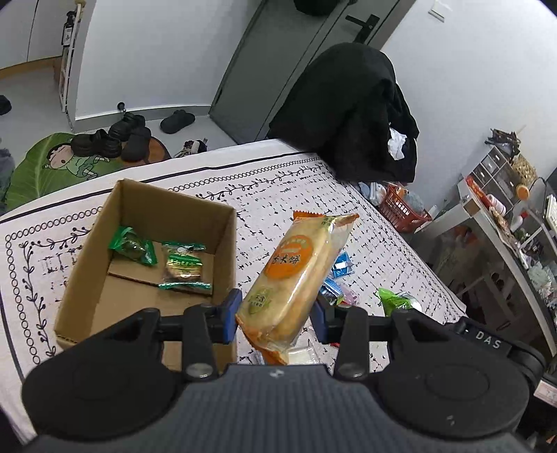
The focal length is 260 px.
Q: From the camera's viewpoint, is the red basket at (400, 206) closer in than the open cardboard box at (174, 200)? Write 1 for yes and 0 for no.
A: 0
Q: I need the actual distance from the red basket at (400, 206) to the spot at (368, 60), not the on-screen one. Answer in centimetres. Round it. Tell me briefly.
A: Around 40 centimeters.
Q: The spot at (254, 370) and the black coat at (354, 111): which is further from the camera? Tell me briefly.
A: Probably the black coat at (354, 111).
